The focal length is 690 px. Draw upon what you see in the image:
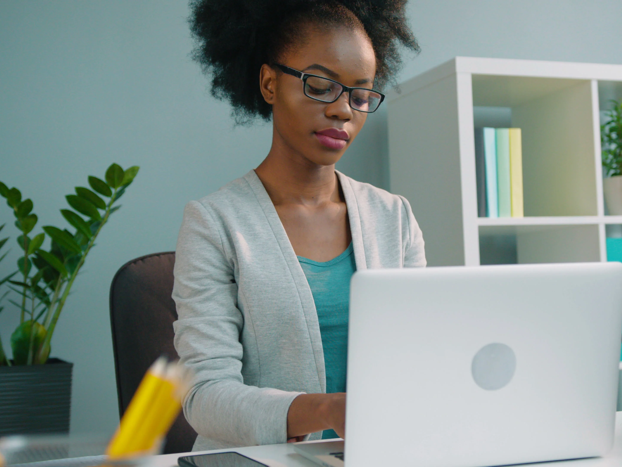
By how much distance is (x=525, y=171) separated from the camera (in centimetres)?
216

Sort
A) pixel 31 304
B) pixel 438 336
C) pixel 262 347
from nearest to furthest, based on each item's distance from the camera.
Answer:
pixel 438 336, pixel 262 347, pixel 31 304

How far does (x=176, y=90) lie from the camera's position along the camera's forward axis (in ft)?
6.35

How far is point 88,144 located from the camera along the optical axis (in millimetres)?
1852

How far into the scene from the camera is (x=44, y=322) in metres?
1.65

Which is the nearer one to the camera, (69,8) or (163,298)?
(163,298)

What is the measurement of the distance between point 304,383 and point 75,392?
884mm

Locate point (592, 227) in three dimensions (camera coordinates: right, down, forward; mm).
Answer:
(774, -16, 1860)

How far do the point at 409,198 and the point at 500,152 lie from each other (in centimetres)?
30

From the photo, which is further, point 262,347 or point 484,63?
point 484,63

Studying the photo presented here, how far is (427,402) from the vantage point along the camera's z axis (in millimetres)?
667

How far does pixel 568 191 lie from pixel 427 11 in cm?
73

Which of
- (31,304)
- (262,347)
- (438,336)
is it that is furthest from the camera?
(31,304)

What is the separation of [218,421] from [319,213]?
49 cm

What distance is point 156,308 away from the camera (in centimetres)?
134

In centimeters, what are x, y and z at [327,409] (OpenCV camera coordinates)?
(2, 21, 81)

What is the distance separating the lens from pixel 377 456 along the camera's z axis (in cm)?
66

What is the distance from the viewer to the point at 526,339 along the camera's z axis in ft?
2.25

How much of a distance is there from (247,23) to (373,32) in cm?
26

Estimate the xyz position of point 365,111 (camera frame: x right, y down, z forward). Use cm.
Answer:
(10, -22, 123)

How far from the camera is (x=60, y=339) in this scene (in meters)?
1.80

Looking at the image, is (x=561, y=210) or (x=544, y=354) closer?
(x=544, y=354)

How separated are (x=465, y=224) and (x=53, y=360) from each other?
1.06 metres
